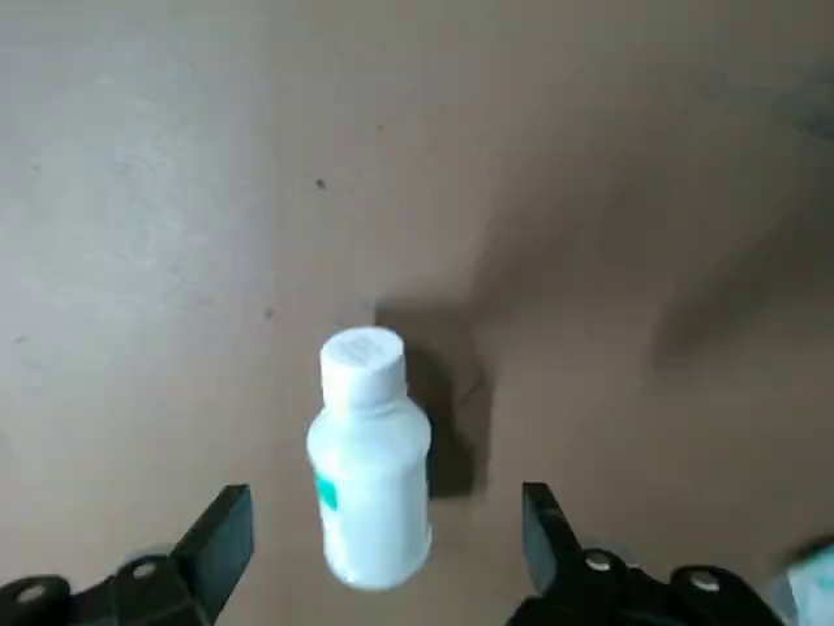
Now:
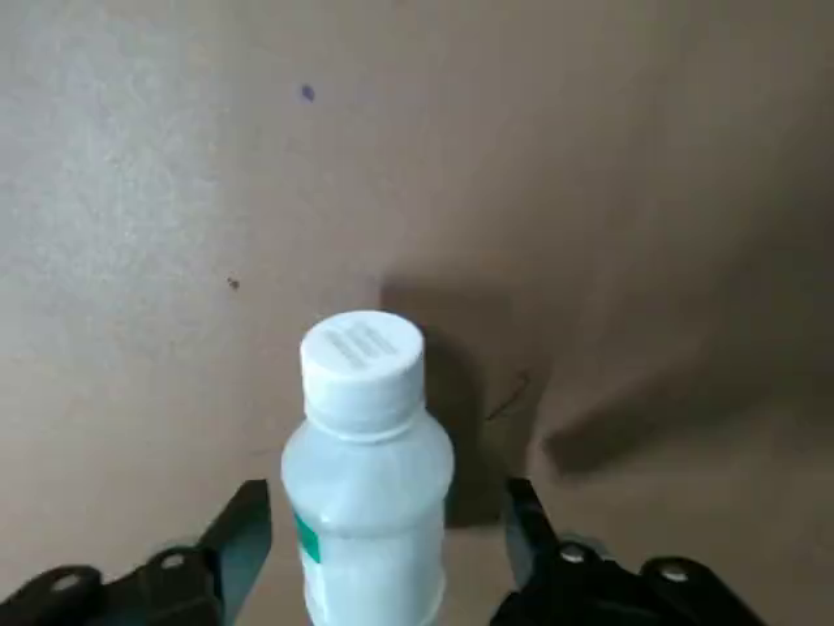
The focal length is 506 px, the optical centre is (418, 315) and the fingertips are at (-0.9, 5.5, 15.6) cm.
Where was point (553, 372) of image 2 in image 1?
[501, 368]
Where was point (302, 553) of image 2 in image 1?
[323, 506]
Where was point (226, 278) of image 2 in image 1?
[262, 310]
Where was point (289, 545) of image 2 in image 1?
[312, 504]
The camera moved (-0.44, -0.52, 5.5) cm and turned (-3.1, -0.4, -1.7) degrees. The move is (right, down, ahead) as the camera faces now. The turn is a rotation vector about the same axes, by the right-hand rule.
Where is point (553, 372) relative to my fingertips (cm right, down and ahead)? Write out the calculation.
Match in image 1: (501, 368)
Lens distortion: small
Without the rotation = (501, 368) rotated by (3.1, 0.4, 1.7) degrees = (503, 343)
Parallax in x = 503 - 553 = -50 px
Pixels from centre = 503 - 418 = 85 px
Depth = (focal length * move right - pixels from centre * move ahead) / parallax = (506 * (-0.44) - 85 * 5.5) / (-50) = (-222.64 - 467.5) / (-50) = -690.14 / (-50) = 13.8 cm
Right of the camera = (x - centre x) * depth / focal length = (553 - 418) * 13.8 / 506 = 3.7 cm
Down from the camera = (y - centre y) * depth / focal length = (372 - 315) * 13.8 / 506 = 1.6 cm
Offset = (right, down, depth) - fingertips = (3.7, 1.6, 13.8) - (-0.9, 5.5, 15.6) = (4.6, -3.9, -1.8) cm
If I closed now, would that point be between the fingertips? no
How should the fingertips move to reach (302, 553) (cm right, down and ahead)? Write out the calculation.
Match in image 1: (323, 506)
Lens distortion: small
Without the rotation = (323, 506) rotated by (3.1, 0.4, 1.7) degrees = (323, 472)
Parallax in y = 472 - 553 = -81 px
Pixels from centre = 472 - 315 = 157 px
Depth = (focal length * move down - pixels from centre * move ahead) / parallax = (506 * (-0.52) - 157 * 5.5) / (-81) = (-263.12 - 863.5) / (-81) = -1126.62 / (-81) = 13.9 cm
Right of the camera = (x - centre x) * depth / focal length = (302 - 418) * 13.9 / 506 = -3.2 cm
Down from the camera = (y - centre y) * depth / focal length = (553 - 315) * 13.9 / 506 = 6.5 cm
Offset = (right, down, depth) - fingertips = (-3.2, 6.5, 13.9) - (-0.9, 5.5, 15.6) = (-2.3, 1.0, -1.7) cm
If I closed now, would that point be between the fingertips? maybe
